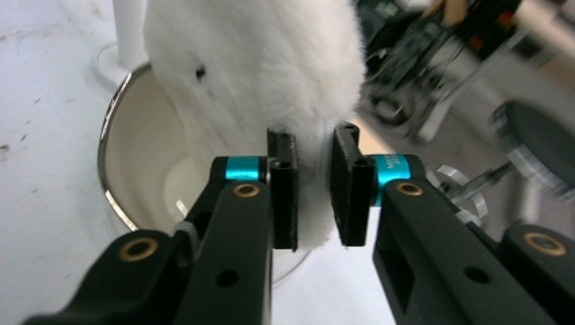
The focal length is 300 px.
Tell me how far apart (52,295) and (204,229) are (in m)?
0.160

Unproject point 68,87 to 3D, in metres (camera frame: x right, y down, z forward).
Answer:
(-0.183, -0.063, 0.245)

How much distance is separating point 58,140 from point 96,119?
31 millimetres

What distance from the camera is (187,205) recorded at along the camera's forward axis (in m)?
0.216

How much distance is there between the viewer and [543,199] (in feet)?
4.947

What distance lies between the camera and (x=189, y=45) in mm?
130

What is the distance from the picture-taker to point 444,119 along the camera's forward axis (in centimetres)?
166.1

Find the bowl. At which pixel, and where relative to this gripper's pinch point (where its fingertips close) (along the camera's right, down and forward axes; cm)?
[126, 203], offset (-9.3, 1.5, 4.2)

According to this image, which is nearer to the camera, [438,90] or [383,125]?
[383,125]

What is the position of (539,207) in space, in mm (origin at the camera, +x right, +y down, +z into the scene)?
(1247, 227, 1449)

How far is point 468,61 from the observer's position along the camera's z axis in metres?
2.183

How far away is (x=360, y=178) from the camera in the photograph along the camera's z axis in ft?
0.276

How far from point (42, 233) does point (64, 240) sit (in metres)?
0.013

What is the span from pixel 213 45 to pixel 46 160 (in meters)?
0.172

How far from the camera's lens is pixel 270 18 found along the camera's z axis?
0.100 m

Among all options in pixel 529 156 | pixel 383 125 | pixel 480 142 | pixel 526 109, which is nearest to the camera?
pixel 529 156

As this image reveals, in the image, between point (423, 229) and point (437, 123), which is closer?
point (423, 229)

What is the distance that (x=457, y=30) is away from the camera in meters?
2.346
